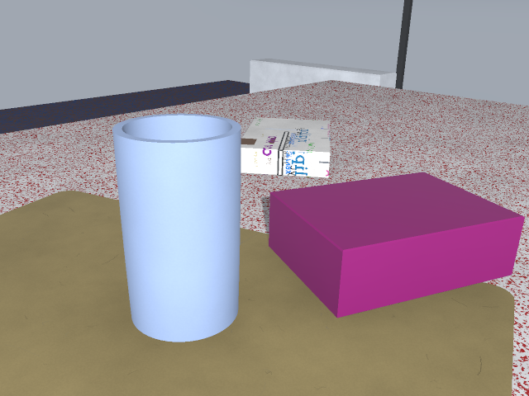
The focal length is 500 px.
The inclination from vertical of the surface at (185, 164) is 0°.
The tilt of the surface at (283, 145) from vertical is 90°.
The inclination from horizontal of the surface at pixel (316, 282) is 90°.
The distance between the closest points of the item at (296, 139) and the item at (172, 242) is 21 centimeters.
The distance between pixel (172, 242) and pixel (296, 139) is 31 centimeters.
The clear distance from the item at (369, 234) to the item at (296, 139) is 11 centimeters.
